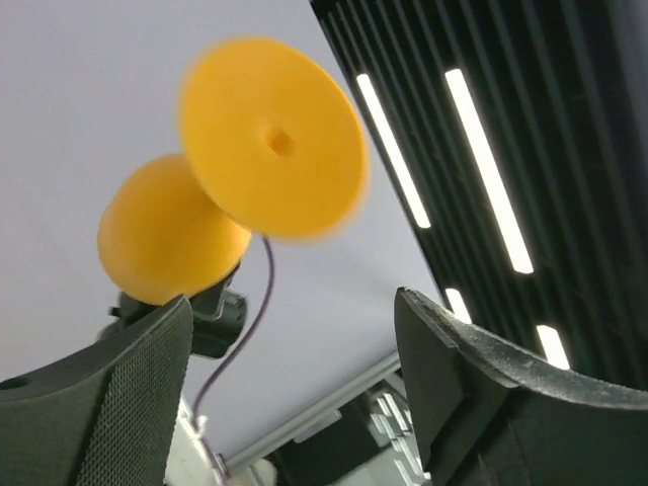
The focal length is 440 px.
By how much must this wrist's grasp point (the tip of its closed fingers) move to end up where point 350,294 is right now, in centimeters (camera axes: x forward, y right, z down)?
(71.7, 6.0, 8.1)

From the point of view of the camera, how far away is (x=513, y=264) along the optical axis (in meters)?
2.516

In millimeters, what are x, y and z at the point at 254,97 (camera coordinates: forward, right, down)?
(154, -25, -52)

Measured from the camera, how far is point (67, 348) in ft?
2.377

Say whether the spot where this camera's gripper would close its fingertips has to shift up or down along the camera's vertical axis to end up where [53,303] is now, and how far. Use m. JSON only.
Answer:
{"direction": "down", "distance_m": 0.082}

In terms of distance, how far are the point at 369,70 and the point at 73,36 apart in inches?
100.01

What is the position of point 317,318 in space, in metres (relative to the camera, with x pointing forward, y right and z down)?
(0.850, -0.015, 0.146)

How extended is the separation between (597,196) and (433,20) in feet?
3.847

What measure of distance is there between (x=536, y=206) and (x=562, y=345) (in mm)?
872

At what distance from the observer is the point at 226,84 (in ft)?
0.491

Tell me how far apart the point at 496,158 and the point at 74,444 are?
2488 mm

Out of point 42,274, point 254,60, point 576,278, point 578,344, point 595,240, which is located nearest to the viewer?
point 254,60

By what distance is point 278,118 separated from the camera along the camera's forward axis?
0.157 m

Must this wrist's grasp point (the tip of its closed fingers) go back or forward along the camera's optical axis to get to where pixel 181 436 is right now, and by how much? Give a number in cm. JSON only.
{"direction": "forward", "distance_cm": 30.8}

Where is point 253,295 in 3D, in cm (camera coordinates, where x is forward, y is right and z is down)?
(80.3, -13.1, 9.6)

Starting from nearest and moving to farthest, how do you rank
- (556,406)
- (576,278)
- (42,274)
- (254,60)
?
(556,406)
(254,60)
(42,274)
(576,278)

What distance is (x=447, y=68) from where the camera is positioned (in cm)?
230.6

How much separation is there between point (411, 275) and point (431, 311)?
80.0 centimetres

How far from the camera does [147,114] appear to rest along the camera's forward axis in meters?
0.718

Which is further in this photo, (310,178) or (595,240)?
(595,240)

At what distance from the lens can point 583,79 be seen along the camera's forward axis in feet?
5.720

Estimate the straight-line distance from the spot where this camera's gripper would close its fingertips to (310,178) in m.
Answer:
0.044

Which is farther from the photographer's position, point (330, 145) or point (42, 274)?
point (42, 274)

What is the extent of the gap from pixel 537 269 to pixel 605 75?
1110 mm

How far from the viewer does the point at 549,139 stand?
2.037 meters

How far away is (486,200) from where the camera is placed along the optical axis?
2.569m

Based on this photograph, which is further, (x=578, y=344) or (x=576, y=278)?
(x=578, y=344)
